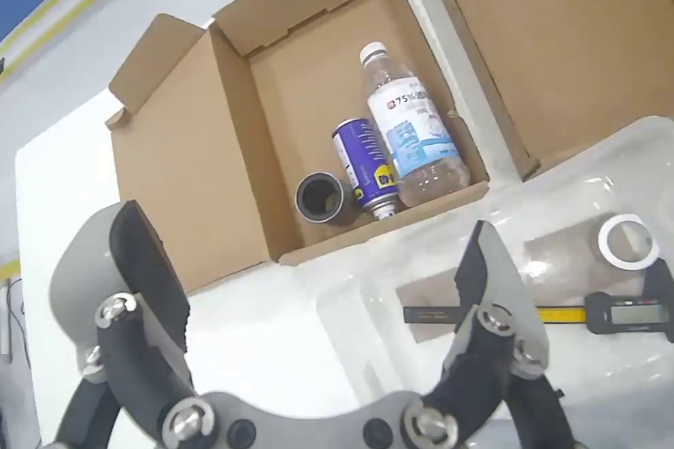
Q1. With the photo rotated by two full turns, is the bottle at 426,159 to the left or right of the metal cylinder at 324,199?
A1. right

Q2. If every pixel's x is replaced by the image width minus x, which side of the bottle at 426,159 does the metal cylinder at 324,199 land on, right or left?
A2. right

